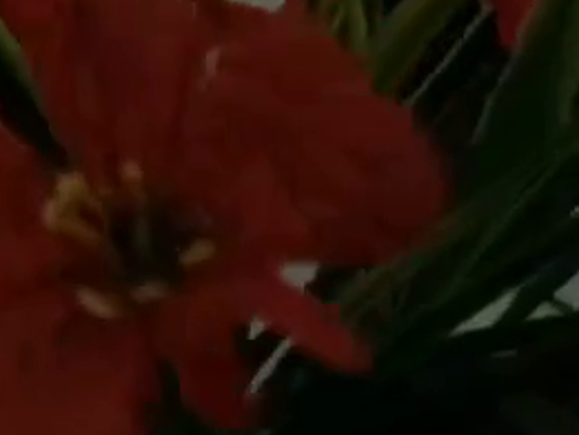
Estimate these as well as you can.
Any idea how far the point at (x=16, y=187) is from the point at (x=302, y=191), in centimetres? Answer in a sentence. It's about 2.7 centimeters.
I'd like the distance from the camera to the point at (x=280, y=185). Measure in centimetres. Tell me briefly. Approximately 6.7 centimeters.
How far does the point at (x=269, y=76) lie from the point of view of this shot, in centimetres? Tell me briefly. About 6.6 centimeters from the camera.
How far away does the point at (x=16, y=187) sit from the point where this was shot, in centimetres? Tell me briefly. Around 6.5 centimeters.
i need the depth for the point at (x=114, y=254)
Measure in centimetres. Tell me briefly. Roughly 6.6 centimeters from the viewpoint.
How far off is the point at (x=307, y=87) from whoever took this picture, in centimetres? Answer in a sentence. It's about 6.7 centimeters away.
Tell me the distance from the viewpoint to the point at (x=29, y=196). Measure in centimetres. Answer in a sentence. I'd say 6.5 centimeters.
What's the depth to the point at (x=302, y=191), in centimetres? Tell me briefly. 6.7 centimeters or so.
